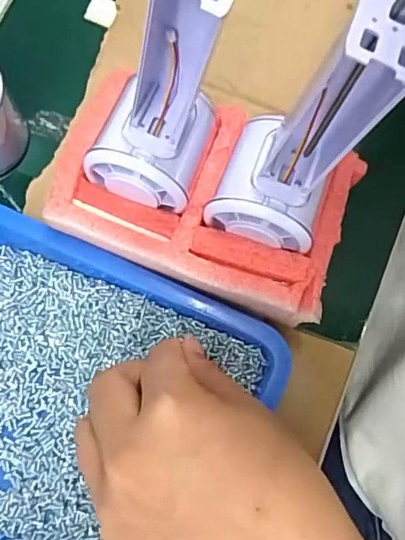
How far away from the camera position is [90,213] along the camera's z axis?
0.271 m

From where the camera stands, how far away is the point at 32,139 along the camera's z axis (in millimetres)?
335

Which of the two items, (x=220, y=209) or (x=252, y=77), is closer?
(x=220, y=209)

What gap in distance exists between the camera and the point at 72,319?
0.291m

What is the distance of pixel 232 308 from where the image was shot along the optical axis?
0.288 m

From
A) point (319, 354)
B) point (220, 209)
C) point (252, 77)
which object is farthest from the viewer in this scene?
point (252, 77)

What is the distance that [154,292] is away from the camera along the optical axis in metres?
0.290

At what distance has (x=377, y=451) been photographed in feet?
1.236

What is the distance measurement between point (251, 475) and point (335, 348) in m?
0.142

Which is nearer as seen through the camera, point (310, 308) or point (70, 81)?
point (310, 308)

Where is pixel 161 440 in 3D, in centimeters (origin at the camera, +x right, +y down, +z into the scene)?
(-1.5, 6.1, 18.2)

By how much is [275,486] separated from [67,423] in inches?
5.58

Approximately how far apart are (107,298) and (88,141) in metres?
0.086

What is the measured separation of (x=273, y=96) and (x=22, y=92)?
0.163 m

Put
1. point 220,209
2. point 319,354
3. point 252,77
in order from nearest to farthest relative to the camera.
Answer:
point 220,209 → point 319,354 → point 252,77

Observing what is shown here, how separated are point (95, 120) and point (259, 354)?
0.158 m

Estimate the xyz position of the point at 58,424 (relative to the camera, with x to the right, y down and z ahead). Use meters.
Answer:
(-0.080, 0.087, 0.282)

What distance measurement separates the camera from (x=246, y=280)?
0.264m

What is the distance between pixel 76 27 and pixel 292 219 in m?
0.219

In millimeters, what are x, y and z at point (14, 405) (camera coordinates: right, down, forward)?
(-105, 77, 285)

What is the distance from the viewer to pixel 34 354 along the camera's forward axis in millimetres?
290

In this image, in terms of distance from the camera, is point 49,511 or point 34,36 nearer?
point 49,511

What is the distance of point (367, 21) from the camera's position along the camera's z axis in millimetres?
163
